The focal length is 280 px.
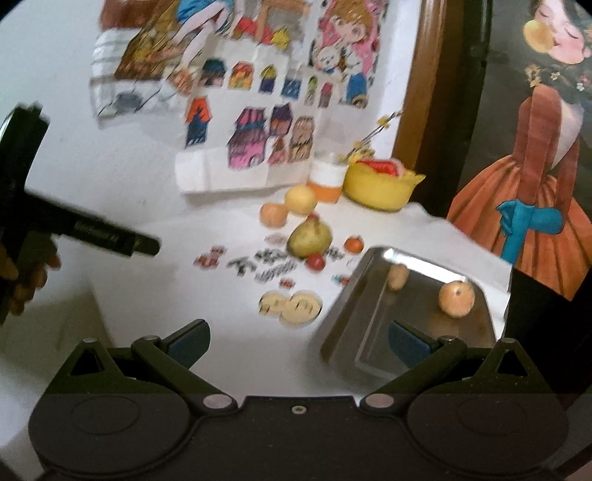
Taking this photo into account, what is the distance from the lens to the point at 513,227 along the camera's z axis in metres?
0.72

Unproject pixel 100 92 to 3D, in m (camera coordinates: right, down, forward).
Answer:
(-0.258, -0.212, 0.242)

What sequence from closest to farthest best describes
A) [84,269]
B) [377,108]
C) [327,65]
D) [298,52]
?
1. [84,269]
2. [298,52]
3. [327,65]
4. [377,108]

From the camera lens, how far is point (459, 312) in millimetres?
306

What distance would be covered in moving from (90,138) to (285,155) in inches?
14.38

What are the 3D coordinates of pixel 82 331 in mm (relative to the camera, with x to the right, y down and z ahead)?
(-213, 75, 203)

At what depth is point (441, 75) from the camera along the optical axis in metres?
0.60

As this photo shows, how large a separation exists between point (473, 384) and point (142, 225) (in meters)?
0.45

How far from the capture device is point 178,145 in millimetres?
374

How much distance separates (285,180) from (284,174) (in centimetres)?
1.5

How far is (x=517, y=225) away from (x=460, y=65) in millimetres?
580

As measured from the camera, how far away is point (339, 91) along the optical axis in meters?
0.56

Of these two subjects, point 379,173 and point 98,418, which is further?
point 379,173

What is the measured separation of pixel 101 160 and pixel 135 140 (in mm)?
58

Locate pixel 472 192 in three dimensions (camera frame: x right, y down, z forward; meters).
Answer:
(0.592, -0.214, 0.795)

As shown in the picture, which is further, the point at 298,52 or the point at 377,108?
the point at 377,108

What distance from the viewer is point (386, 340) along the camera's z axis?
27.7 centimetres

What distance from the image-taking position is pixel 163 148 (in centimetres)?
35.9

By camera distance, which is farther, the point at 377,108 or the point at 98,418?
the point at 377,108

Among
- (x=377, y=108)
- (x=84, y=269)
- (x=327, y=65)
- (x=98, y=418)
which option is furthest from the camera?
(x=377, y=108)

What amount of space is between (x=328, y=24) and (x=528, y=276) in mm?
974

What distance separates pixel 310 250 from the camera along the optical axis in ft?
1.23

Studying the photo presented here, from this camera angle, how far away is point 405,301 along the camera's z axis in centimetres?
34.4
